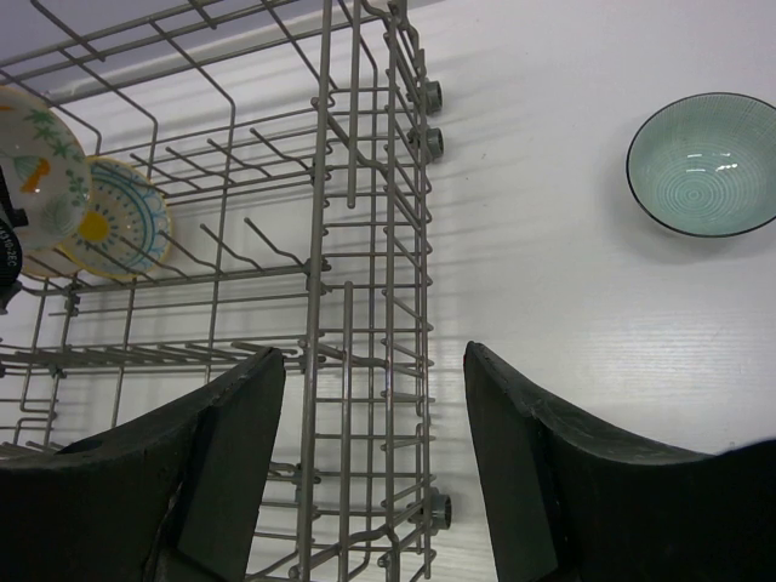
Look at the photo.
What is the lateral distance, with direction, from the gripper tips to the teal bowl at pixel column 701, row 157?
24.6 centimetres to the right
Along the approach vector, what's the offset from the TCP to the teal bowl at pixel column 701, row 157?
around 23.4 centimetres
